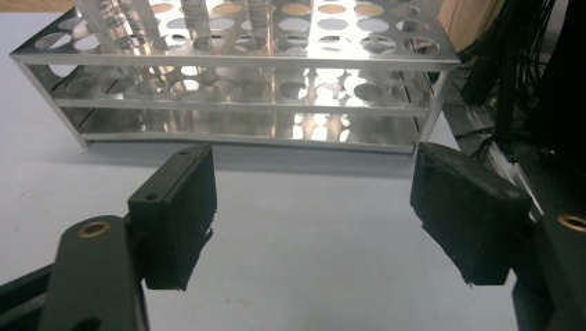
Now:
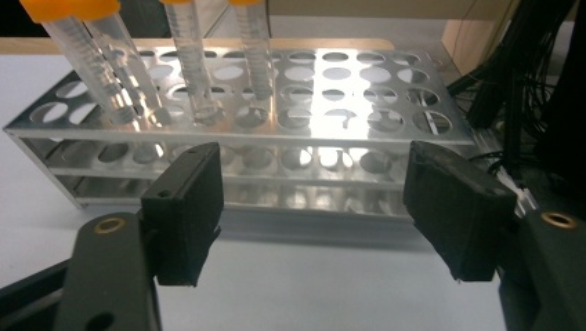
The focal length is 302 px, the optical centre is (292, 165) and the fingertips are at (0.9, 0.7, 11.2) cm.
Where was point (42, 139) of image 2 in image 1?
[47, 71]
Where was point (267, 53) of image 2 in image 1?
out of view
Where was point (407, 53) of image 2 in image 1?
[407, 5]
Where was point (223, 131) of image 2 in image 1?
[222, 54]
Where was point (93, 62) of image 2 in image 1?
out of view
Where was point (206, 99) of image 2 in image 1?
[205, 30]
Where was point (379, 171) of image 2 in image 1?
[372, 98]
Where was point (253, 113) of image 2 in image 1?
[252, 42]
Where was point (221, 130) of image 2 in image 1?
[220, 53]
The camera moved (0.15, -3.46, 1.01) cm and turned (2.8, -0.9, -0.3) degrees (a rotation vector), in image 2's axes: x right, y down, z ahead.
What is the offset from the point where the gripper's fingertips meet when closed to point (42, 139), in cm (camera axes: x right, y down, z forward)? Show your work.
Same point in image 1: (47, 71)
Lens distortion: small
With the camera's turn undone = (47, 71) rotated by (-2.8, 0.9, 0.3) degrees = (59, 87)
Parallax in y = 87 - 139 = -52 px
Pixels from centre = 87 - 165 = -78 px
Depth = (focal length · move down - pixels from centre · move ahead) / parallax = (302 · (-3.46) - (-78) · 1.01) / (-52) = (-1044.92 - (-78.78)) / (-52) = -966.14 / (-52) = 18.6 cm
Right of the camera ≈ -15.6 cm
Down from the camera ≈ -1.6 cm
From the fingertips = (right, down, depth) - fingertips = (-15.6, -1.6, 18.6) - (0.9, 0.7, 11.2) = (-16.5, -2.3, 7.4) cm
Is that point where the fingertips would close? no
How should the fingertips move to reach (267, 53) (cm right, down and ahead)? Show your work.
Same point in image 1: out of view, so can't triangulate
Depth by eye ≈ 18.8 cm
Right of the camera = (x - centre x) · depth / focal length = (267 - 292) · 18.8 / 302 = -1.6 cm
Down from the camera = (y - centre y) · depth / focal length = (53 - 165) · 18.8 / 302 = -7.0 cm
From the fingertips = (right, down, depth) - fingertips = (-1.6, -7.0, 18.8) - (0.9, 0.7, 11.2) = (-2.5, -7.7, 7.6) cm
Is that point where the fingertips would close? no
